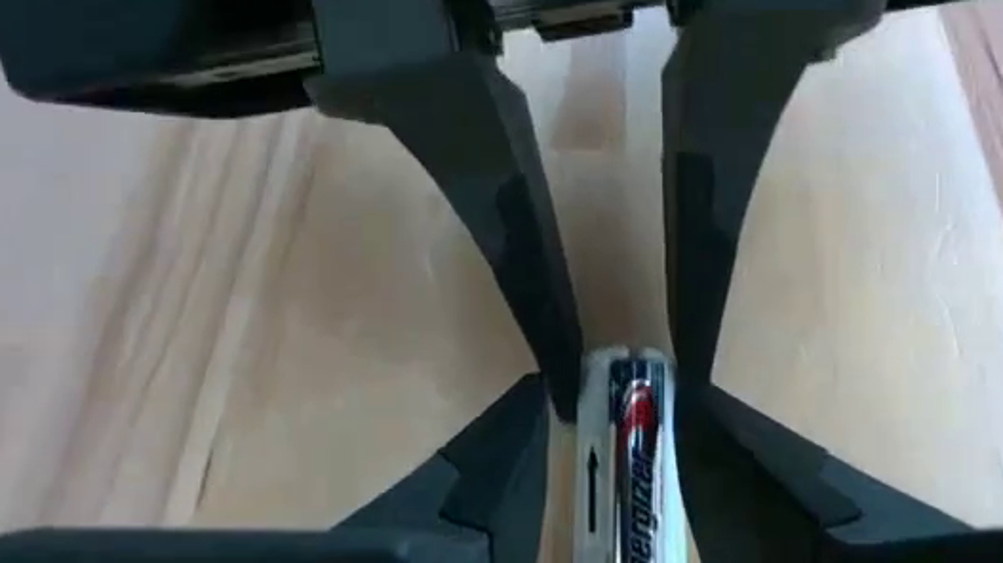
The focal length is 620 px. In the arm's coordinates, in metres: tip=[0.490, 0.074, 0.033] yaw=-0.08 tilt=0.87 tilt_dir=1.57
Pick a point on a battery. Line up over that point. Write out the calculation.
Battery: pixel (640, 375)
Where the gripper would land: (627, 424)
Gap right in the picture ≈ 0.003 m
Gap up in the picture ≈ 0.009 m
Picture right, in the arm's axes = (cos(yaw), sin(yaw)) = (cos(-0.08), sin(-0.08)) = (0.997, -0.080)
Picture up, in the arm's axes = (-sin(yaw), cos(yaw)) = (0.080, 0.997)
Move = gap right * picture right + gap up * picture up = 0.003 * (0.997, -0.080) + 0.009 * (0.080, 0.997) = (0.004, 0.009) m
New position = tip + move = (0.490, 0.074) + (0.004, 0.009) = (0.494, 0.083) m
Distance to move = sqrt(0.004^2 + 0.009^2) = 0.010 m
Lined up to begin with (within 0.02 m)? 0.010 < 0.02, so yes
